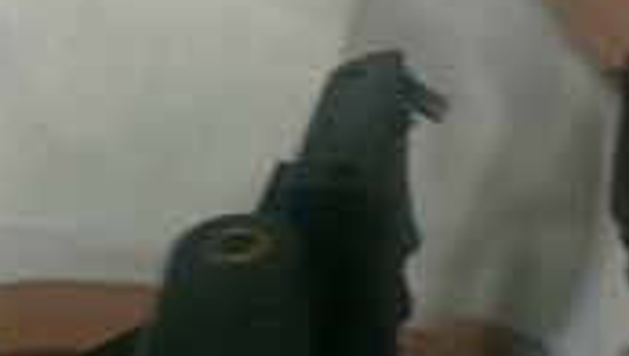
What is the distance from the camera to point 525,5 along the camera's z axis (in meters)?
0.16

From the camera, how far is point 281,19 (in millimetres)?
160

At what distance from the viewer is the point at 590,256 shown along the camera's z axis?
14.1 cm

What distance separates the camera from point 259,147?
5.92 inches

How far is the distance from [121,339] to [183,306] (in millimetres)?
13

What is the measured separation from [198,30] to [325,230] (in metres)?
0.09

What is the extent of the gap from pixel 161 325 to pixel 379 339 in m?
0.03

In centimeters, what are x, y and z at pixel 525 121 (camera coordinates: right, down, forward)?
(4.1, -1.1, 15.1)

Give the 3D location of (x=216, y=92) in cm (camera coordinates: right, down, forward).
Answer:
(-1.8, -1.7, 15.5)

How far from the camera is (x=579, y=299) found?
139mm

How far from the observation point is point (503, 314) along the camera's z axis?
13.7cm

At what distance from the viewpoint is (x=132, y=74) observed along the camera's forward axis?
0.16m

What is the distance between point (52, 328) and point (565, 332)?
82 millimetres

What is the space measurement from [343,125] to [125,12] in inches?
3.49

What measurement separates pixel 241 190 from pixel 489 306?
0.160ft

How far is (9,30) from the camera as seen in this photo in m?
0.16

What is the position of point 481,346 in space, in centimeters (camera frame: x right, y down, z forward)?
(2.9, 2.9, 13.5)

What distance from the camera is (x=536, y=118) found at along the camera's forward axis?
15.1 centimetres
